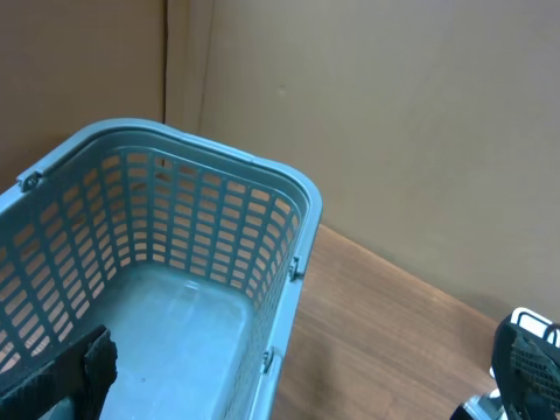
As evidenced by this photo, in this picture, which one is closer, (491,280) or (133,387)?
(133,387)

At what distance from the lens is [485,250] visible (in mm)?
706

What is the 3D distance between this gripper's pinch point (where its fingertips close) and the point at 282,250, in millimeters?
432

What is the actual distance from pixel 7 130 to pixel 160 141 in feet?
0.718

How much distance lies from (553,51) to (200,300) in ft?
2.120

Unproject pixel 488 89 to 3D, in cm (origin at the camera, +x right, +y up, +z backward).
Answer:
(32.8, 19.0, -57.2)

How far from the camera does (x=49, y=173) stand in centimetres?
41.6

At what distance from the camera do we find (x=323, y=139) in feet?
2.527

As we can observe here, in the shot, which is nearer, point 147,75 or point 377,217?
point 147,75

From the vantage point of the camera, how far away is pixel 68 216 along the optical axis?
457mm

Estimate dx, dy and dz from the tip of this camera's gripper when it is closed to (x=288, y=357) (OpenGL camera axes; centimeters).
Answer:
(0.9, -20.3, -51.2)

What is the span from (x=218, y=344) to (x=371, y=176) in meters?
0.428

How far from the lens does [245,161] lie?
50.4cm

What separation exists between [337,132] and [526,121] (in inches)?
12.89

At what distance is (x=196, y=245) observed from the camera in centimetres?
60.8

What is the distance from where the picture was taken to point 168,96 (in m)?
0.786

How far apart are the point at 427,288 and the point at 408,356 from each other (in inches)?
7.17

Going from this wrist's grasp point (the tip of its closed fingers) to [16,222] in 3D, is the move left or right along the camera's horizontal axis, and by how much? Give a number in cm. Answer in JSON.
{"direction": "left", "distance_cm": 26.3}

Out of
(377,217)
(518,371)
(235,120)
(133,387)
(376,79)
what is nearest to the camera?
(518,371)

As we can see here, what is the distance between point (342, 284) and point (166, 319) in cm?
33.9

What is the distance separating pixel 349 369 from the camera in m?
0.611

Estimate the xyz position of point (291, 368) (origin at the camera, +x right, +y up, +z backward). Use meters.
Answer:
(0.018, -0.249, -0.595)

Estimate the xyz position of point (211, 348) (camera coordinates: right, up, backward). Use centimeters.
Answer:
(-10.0, -20.5, -56.8)

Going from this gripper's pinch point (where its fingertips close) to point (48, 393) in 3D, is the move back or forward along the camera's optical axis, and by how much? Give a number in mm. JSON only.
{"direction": "back", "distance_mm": 20}

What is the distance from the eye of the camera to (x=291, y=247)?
45.0 centimetres

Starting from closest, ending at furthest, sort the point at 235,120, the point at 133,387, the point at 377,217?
the point at 133,387, the point at 377,217, the point at 235,120
